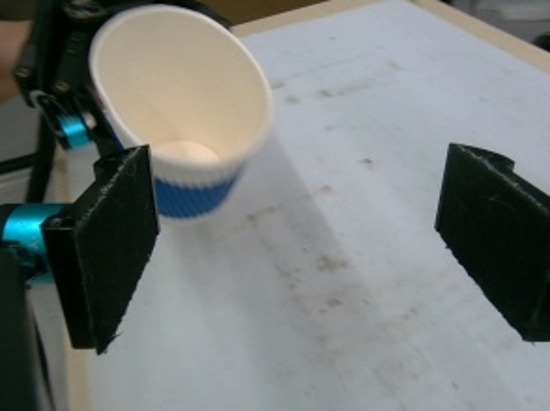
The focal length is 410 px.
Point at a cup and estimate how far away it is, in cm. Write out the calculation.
Location: (184, 109)
Edge pixels: (118, 138), (254, 61)
Apparent size = √((254 - 118)² + (138 - 61)²) = 156 px
Real size ≈ 6.9 cm
Depth = focal length × real size / apparent size = 410 × 6.9 / 156 = 18.1 cm
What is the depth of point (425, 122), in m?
0.397
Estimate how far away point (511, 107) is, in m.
0.402
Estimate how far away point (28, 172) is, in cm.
137.8
